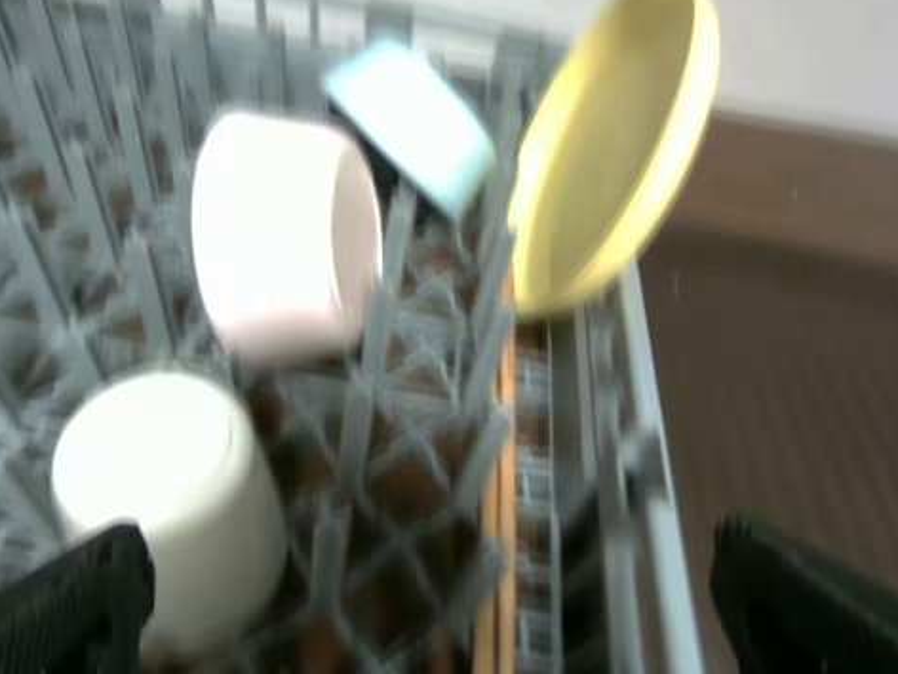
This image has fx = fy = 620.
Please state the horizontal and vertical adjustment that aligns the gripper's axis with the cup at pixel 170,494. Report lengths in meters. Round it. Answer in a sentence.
Aligning the claw with the cup at pixel 170,494 in the gripper frame takes 0.07 m to the left and 0.05 m down.
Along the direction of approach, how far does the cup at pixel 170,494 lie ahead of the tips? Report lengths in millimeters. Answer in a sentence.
Projected onto the approach axis, the distance from the fingertips to the cup at pixel 170,494 comes to 66 mm.
